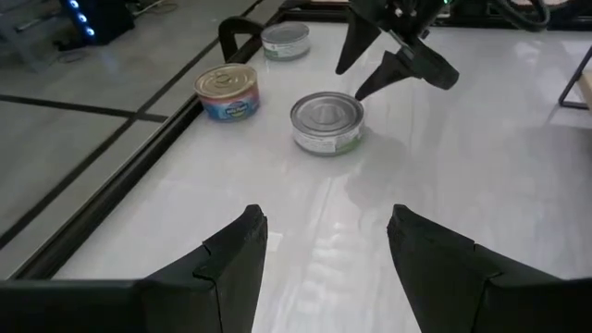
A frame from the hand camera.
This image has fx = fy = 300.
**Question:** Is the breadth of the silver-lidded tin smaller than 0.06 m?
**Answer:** no

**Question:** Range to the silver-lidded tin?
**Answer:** 0.353 m

